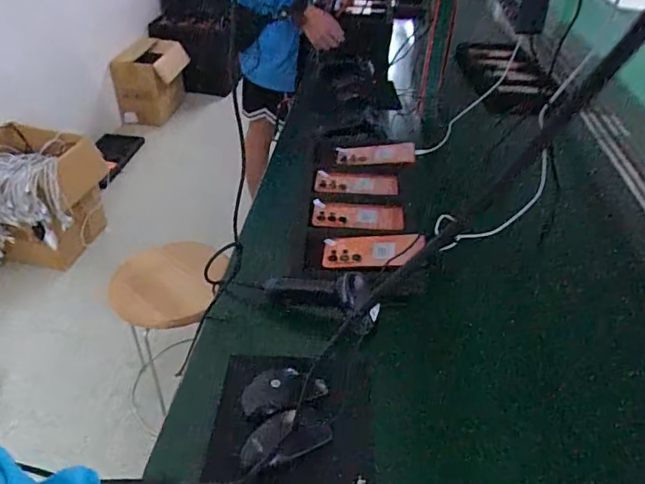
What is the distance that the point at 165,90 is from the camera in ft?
8.27

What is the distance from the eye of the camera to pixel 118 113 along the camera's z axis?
246.4 cm

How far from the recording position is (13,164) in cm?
155.4

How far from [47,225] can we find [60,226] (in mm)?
63

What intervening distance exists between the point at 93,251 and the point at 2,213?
28.9cm

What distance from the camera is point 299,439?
59.7 centimetres

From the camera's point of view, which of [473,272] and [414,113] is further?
[414,113]

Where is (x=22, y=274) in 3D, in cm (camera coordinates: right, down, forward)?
(-101.9, 10.9, 171.3)

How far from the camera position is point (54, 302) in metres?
1.58

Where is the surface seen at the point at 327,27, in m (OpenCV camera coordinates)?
(0.013, -0.594, 1.400)

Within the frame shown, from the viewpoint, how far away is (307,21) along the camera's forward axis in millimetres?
1417

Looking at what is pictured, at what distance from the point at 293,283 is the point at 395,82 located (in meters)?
0.99

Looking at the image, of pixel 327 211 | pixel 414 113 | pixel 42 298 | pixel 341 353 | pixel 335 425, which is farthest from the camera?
pixel 42 298

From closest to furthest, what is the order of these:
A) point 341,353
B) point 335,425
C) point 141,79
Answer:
point 335,425
point 341,353
point 141,79

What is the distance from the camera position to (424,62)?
1.44m

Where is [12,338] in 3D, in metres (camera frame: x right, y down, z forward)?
(-0.907, 0.282, 1.477)

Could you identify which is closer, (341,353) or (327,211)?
(341,353)

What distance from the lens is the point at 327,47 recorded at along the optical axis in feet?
4.89

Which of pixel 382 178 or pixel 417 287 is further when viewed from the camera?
pixel 382 178

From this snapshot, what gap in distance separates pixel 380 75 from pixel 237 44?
102.8cm

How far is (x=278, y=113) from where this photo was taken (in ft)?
5.32

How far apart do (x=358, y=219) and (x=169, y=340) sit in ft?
2.65

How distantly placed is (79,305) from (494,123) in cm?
129.6
